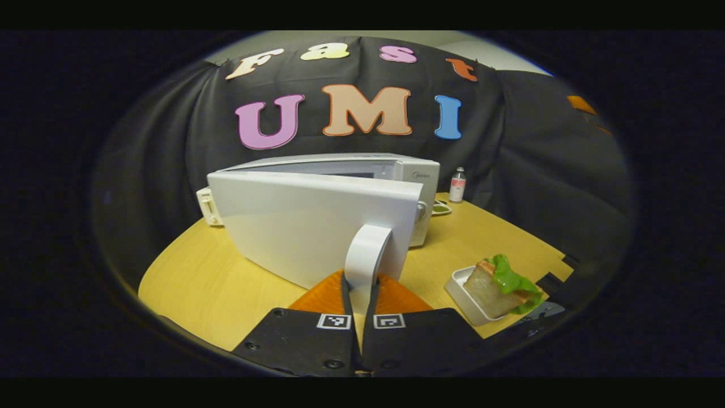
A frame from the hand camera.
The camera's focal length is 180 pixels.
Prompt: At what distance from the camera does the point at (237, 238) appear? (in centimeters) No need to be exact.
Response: Around 27 centimeters

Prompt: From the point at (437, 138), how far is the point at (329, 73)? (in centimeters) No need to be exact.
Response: Around 56 centimeters

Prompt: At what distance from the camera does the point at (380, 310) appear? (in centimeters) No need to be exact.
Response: Around 8 centimeters

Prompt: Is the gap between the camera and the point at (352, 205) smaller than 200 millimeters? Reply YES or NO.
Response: YES

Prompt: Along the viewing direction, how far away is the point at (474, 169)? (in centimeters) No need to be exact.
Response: Around 80 centimeters

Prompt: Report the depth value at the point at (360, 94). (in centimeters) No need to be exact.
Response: Around 57 centimeters

